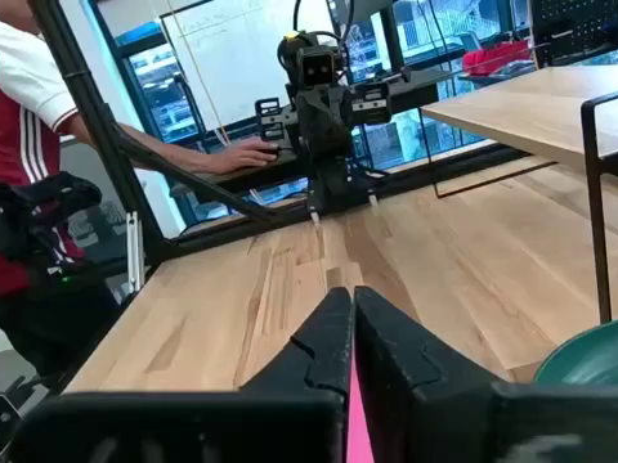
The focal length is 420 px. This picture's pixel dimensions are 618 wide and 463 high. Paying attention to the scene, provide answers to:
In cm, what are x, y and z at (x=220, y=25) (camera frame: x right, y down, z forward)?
(-65.8, -154.5, 311.1)

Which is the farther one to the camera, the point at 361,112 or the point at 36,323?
the point at 36,323

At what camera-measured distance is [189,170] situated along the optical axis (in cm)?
81.4

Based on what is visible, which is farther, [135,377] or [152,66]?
[152,66]

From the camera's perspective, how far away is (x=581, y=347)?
27.0 centimetres

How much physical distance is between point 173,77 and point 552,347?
3.624 m

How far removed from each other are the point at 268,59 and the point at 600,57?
2122 mm

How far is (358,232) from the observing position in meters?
0.642

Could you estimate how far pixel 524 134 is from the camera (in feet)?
1.090

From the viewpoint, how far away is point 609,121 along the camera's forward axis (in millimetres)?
267

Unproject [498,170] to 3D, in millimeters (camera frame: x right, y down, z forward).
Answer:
(322, -104, 703)

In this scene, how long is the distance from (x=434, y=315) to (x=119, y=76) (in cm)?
377.3

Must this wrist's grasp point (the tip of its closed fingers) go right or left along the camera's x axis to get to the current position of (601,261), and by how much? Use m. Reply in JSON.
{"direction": "right", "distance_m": 0.184}

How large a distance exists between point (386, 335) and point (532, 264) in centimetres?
41.1

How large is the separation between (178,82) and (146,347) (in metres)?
3.339

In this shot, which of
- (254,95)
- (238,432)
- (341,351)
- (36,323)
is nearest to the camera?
(238,432)

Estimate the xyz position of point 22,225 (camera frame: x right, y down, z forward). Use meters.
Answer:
(-0.536, -0.011, 0.779)

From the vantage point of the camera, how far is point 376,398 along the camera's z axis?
0.080 m

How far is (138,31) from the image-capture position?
11.013 ft

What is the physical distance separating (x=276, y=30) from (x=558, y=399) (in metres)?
3.410

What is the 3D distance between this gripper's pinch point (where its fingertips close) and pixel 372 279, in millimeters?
395

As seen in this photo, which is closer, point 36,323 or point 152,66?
point 36,323

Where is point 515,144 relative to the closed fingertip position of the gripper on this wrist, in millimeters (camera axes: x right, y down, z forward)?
(162, -91, 239)

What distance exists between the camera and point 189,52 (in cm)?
319.2

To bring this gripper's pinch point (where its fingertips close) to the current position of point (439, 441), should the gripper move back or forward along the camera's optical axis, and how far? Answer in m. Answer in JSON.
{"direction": "back", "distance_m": 0.058}

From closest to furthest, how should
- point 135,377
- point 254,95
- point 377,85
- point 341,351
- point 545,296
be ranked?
point 341,351 → point 545,296 → point 135,377 → point 377,85 → point 254,95

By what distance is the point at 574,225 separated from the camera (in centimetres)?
47.1
